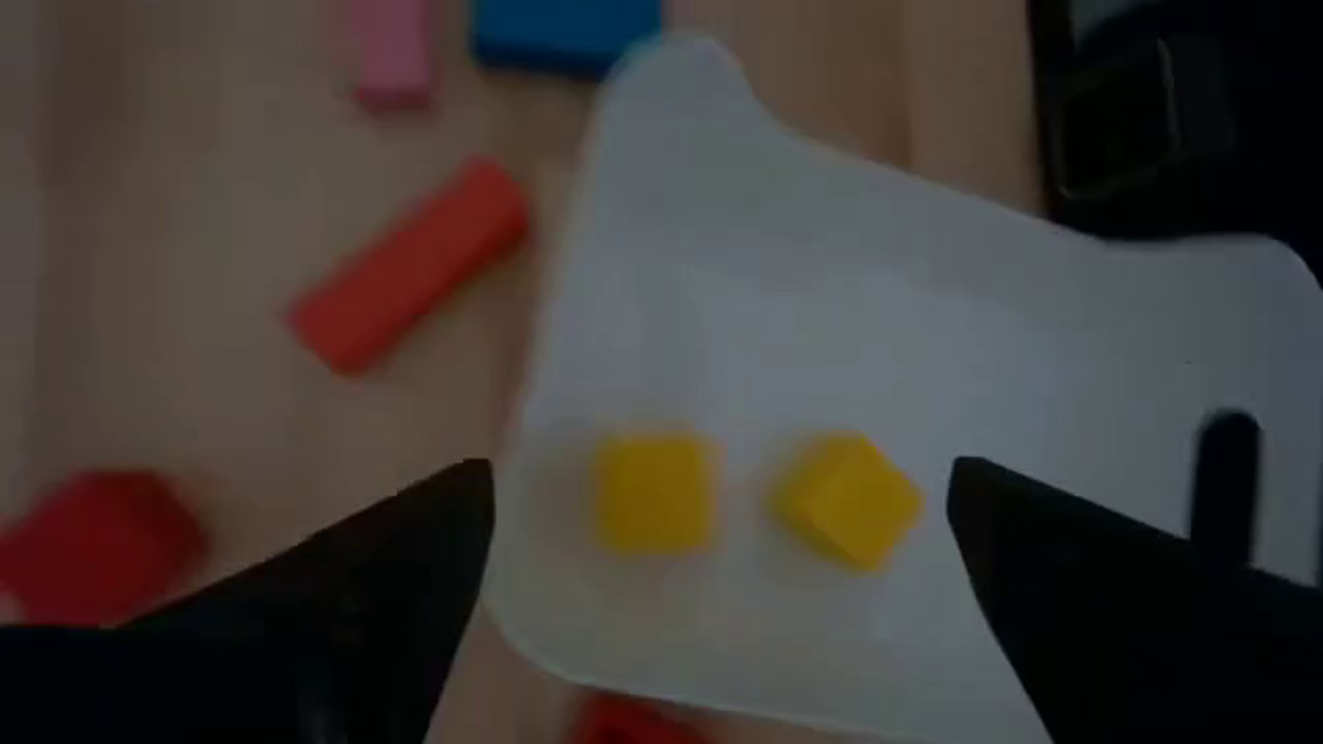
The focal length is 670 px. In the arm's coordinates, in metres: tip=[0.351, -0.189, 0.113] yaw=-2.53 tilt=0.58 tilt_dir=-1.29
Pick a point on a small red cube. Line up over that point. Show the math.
Small red cube: at (104, 548)
Where the gripper would land: (643, 502)
Error right in the image ≈ -0.132 m
Error up in the image ≈ -0.011 m
Image right, in the arm's axes = (cos(yaw), sin(yaw)) = (cos(-2.53), sin(-2.53)) = (-0.819, -0.574)
Image up, in the arm's axes = (-sin(yaw), cos(yaw)) = (0.574, -0.819)
Move = error right * image right + error up * image up = -0.132 * (-0.819, -0.574) + (-0.011) * (0.574, -0.819) = (0.102, 0.085) m
Target = tip + move = (0.351, -0.189) + (0.102, 0.085) = (0.453, -0.104) m
Distance to move = sqrt(0.102^2 + 0.085^2) = 0.133 m
Lined up before moving (within 0.02 m)? 0.133 >= 0.02, so no
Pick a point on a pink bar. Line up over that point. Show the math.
Pink bar: at (383, 91)
Where the gripper would land: (643, 502)
Error right in the image ≈ -0.080 m
Error up in the image ≈ 0.125 m
Image right, in the arm's axes = (cos(yaw), sin(yaw)) = (cos(-2.53), sin(-2.53)) = (-0.819, -0.574)
Image up, in the arm's axes = (-sin(yaw), cos(yaw)) = (0.574, -0.819)
Move = error right * image right + error up * image up = -0.080 * (-0.819, -0.574) + 0.125 * (0.574, -0.819) = (0.137, -0.056) m
Target = tip + move = (0.351, -0.189) + (0.137, -0.056) = (0.488, -0.245) m
Distance to move = sqrt(0.137^2 + (-0.056)^2) = 0.148 m
Lined up before moving (within 0.02 m)? 0.148 >= 0.02, so no
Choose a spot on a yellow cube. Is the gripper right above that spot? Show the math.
Yellow cube: at (848, 503)
Where the gripper would land: (643, 502)
Error right in the image ≈ 0.061 m
Error up in the image ≈ 0.000 m
Image right, in the arm's axes = (cos(yaw), sin(yaw)) = (cos(-2.53), sin(-2.53)) = (-0.819, -0.574)
Image up, in the arm's axes = (-sin(yaw), cos(yaw)) = (0.574, -0.819)
Move = error right * image right + error up * image up = 0.061 * (-0.819, -0.574) + 0.000 * (0.574, -0.819) = (-0.050, -0.035) m
Target = tip + move = (0.351, -0.189) + (-0.050, -0.035) = (0.301, -0.224) m
Distance to move = sqrt((-0.050)^2 + (-0.035)^2) = 0.061 m
Lined up (within 0.02 m)? 0.061 >= 0.02, so no
